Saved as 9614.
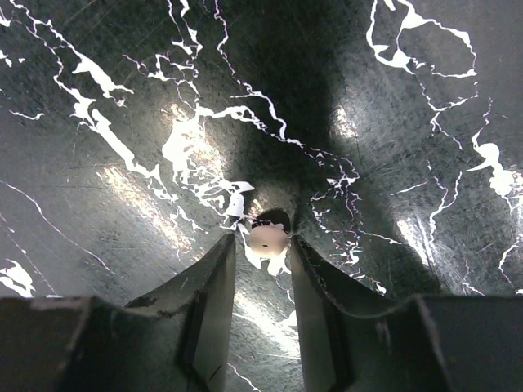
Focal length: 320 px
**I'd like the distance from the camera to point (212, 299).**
approximately 9.4cm

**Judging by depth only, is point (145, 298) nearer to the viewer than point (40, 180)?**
yep

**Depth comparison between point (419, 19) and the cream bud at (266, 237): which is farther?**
the cream bud at (266, 237)

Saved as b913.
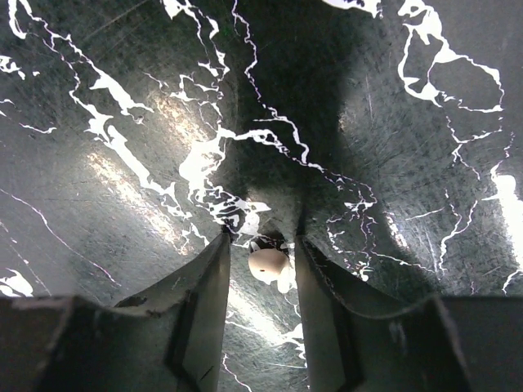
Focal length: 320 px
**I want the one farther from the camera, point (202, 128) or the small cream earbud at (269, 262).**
the small cream earbud at (269, 262)

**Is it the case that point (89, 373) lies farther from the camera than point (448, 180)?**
nope

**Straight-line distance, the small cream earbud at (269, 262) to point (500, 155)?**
approximately 10.4cm

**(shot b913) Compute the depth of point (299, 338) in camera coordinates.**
approximately 19.6cm

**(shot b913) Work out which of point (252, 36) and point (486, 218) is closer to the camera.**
point (252, 36)

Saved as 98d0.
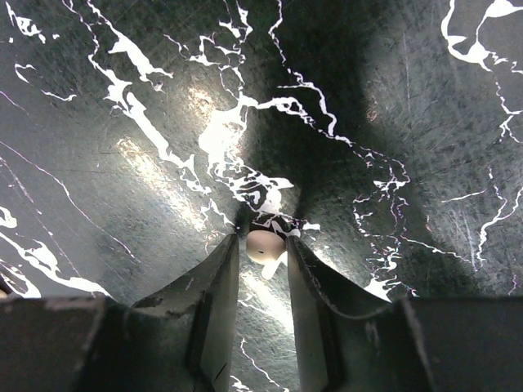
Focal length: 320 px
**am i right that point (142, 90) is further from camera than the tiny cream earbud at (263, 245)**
nope

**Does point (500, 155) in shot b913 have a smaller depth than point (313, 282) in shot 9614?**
nope

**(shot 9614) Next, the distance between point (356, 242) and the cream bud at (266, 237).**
approximately 4.4cm

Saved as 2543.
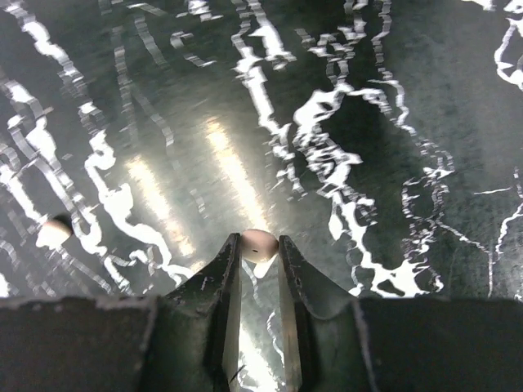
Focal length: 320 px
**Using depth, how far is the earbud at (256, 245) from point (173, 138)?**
approximately 8.4cm

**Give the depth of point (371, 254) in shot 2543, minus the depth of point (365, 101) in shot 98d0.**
8.2cm

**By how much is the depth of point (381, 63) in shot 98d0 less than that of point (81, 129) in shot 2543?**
9.1cm

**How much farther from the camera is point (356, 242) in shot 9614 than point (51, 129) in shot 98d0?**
2.4cm

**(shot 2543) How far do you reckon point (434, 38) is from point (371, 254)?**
approximately 11.7cm

